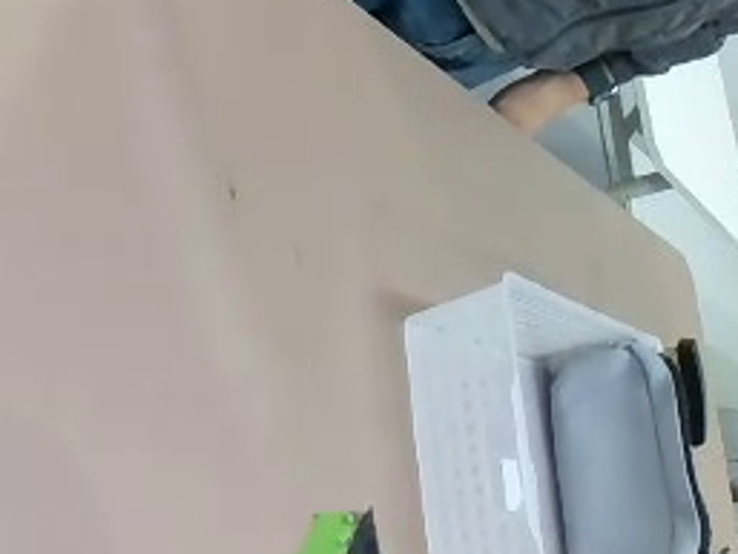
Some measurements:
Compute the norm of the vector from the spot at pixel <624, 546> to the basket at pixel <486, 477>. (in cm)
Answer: 18 cm.
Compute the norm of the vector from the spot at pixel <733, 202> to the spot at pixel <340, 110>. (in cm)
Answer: 115 cm.
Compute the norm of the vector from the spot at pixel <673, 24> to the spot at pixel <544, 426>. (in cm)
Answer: 38 cm.
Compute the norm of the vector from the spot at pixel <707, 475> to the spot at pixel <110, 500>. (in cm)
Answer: 85 cm.
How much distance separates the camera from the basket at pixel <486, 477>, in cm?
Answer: 56 cm.
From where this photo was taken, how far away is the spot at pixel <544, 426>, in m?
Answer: 0.73 m.
